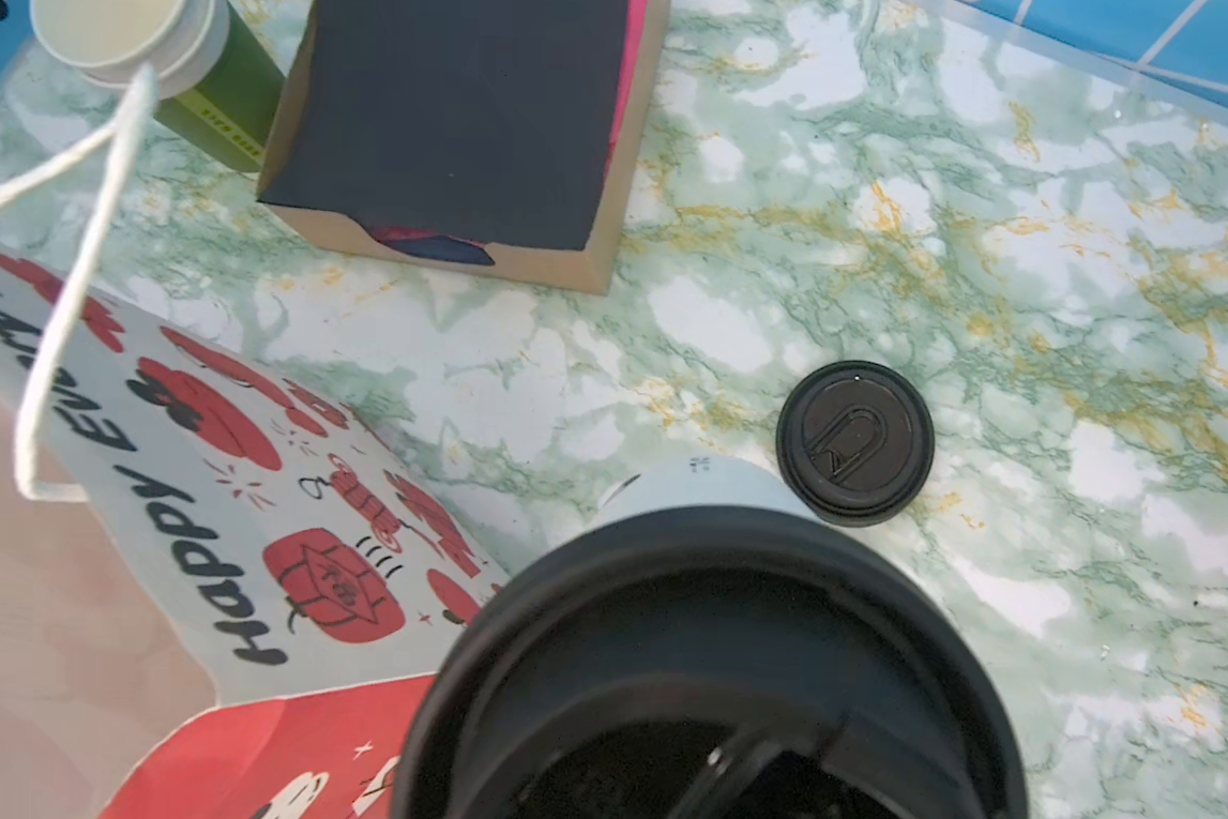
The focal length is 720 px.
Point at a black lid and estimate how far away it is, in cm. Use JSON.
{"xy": [853, 421], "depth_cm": 39.9}
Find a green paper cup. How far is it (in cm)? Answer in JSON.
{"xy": [125, 1], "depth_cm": 37.6}
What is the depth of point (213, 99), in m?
0.416
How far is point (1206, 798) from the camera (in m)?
0.378
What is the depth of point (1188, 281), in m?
0.433
